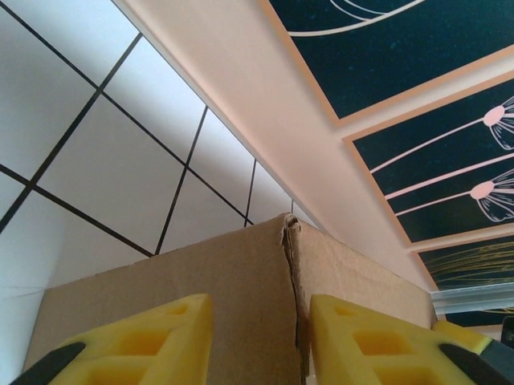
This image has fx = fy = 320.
Q: Which side of the fingers is the paper box at column 241, row 289 on, and how far over, in mm?
A: Something like 6 millimetres to the left.
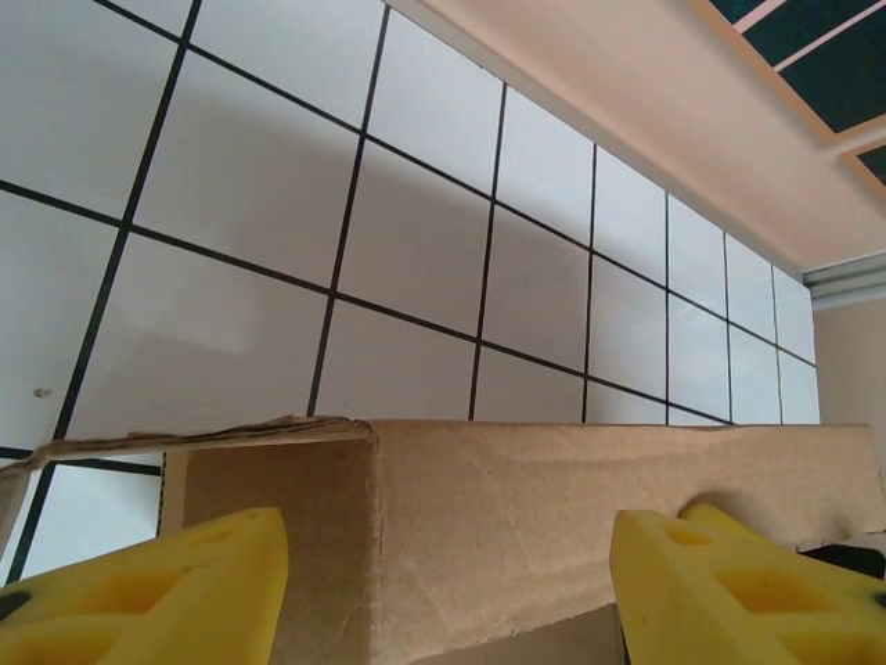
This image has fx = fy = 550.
Q: Which side of the fingers is the box at column 554, row 506 on, and how far over, in mm?
A: Something like 27 millimetres to the right.
